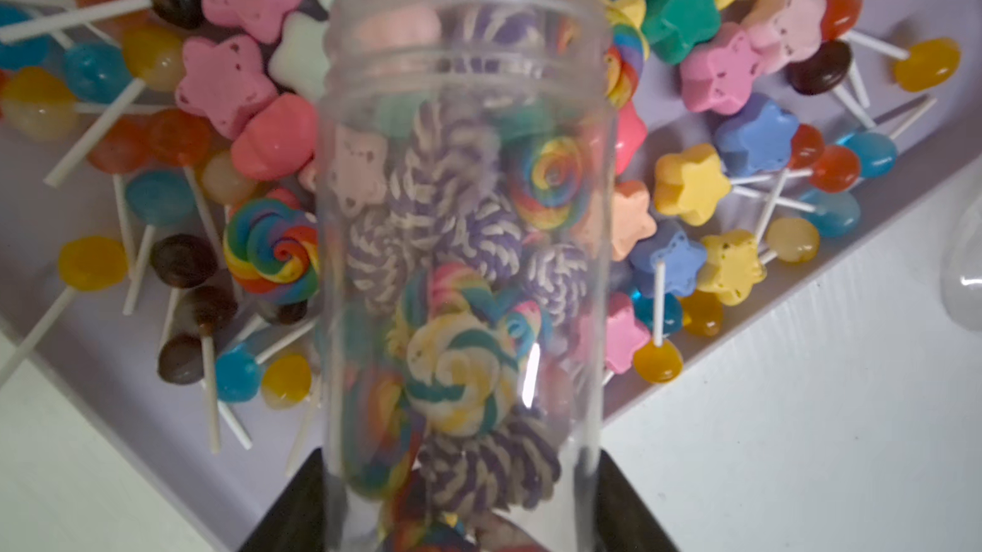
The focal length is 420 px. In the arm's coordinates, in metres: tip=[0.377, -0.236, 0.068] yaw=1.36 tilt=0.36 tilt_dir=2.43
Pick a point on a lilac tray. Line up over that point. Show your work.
Lilac tray: at (9, 225)
Going straight down, the gripper lands at: (434, 367)
Error right in the picture ≈ -0.117 m
Error up in the picture ≈ 0.051 m
Picture right, in the arm's axes = (cos(yaw), sin(yaw)) = (cos(1.36), sin(1.36)) = (0.209, 0.978)
Picture up, in the arm's axes = (-sin(yaw), cos(yaw)) = (-0.978, 0.209)
Move = error right × picture right + error up × picture up = -0.117 × (0.209, 0.978) + 0.051 × (-0.978, 0.209) = (-0.074, -0.104) m
Target = tip + move = (0.377, -0.236) + (-0.074, -0.104) = (0.303, -0.340) m
Distance to move = √((-0.074)² + (-0.104)²) = 0.128 m
Lined up before moving (within 0.02 m)? 0.128 ≥ 0.02, so no
